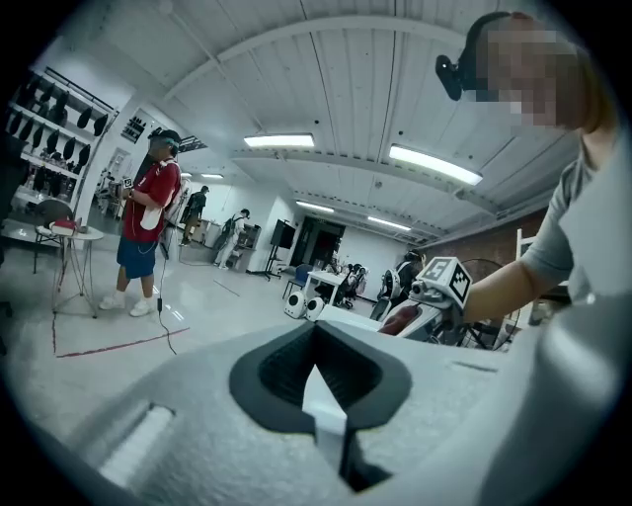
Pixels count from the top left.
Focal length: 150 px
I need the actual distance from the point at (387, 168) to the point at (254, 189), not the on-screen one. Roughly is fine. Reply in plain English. The distance separating the point at (387, 168) and the point at (254, 189) is roughly 3.8 meters.
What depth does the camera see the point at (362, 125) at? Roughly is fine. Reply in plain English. In camera coordinates, the point at (362, 125) has a depth of 1.6 meters.
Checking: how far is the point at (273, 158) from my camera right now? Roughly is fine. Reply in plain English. Seen from the camera, the point at (273, 158) lies at a depth of 2.8 meters.
